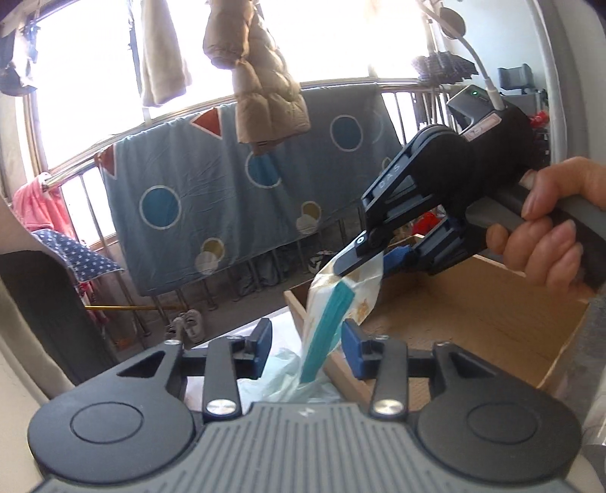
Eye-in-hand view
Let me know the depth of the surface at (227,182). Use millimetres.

Close to 1361 mm.

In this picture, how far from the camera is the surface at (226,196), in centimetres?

Maybe 137.8 cm.

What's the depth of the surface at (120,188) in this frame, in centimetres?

The camera is 114.5 cm from the surface at (120,188).

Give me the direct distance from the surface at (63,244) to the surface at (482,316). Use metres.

1.111 m

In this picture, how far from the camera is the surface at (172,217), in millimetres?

It's roughly 1296 mm from the lens.

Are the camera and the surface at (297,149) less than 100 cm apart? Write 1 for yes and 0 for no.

0

